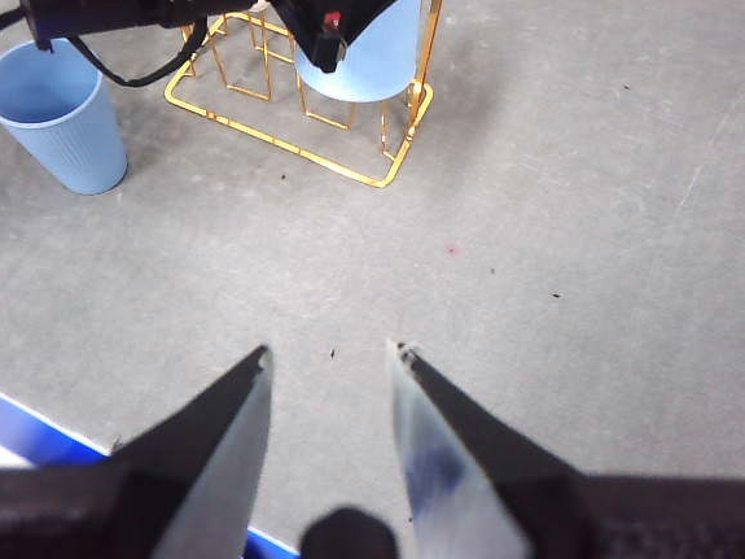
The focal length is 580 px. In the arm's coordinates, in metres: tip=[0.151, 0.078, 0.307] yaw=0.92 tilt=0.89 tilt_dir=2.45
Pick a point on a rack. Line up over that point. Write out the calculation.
Rack: pixel (306, 131)
Spot straight below the gripper: (311, 504)
Gap right in the image ≈ -0.014 m
Gap up in the image ≈ 0.310 m
Image right, in the arm's axes = (cos(yaw), sin(yaw)) = (cos(0.92), sin(0.92)) = (0.606, 0.796)
Image up, in the arm's axes = (-sin(yaw), cos(yaw)) = (-0.796, 0.606)
Move = gap right * image right + gap up * image up = -0.014 * (0.606, 0.796) + 0.310 * (-0.796, 0.606) = (-0.255, 0.177) m
Goal = tip + move = (0.151, 0.078) + (-0.255, 0.177) = (-0.104, 0.255) m
Distance to move = sqrt((-0.255)^2 + 0.177^2) = 0.310 m
Lined up before moving (within 0.02 m)? 0.310 >= 0.02, so no
